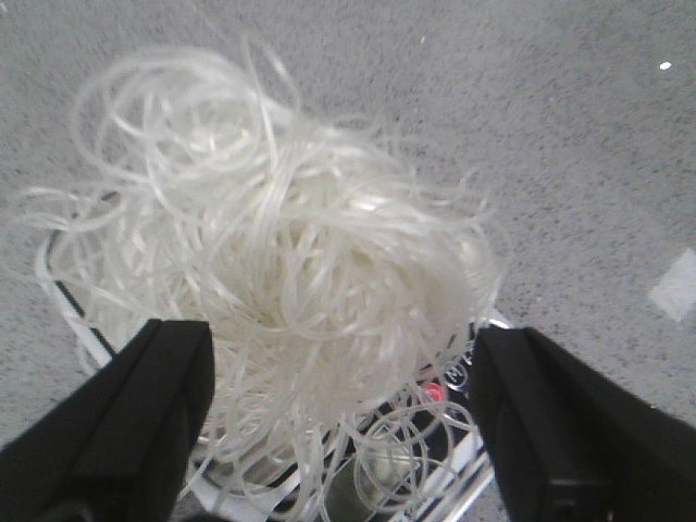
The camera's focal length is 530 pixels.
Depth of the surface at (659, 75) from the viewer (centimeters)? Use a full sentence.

Relative to the camera, the surface at (659, 75) sits at a depth of 38.2 cm.

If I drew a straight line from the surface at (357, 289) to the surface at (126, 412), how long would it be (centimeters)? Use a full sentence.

The distance of the surface at (357, 289) from the surface at (126, 412) is about 8.8 cm.

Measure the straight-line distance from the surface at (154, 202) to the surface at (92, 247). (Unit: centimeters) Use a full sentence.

Going straight from the surface at (154, 202) to the surface at (92, 247) covers 6.8 cm.

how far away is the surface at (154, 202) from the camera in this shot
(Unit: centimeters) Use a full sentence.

From the viewpoint of this photo, the surface at (154, 202) is 17.4 cm away.

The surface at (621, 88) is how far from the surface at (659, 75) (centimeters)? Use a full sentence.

The actual distance between the surface at (659, 75) and the surface at (621, 88) is close to 3.7 cm.

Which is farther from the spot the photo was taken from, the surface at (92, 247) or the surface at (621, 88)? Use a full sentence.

Out of the surface at (92, 247) and the surface at (621, 88), the one further from the camera is the surface at (621, 88).

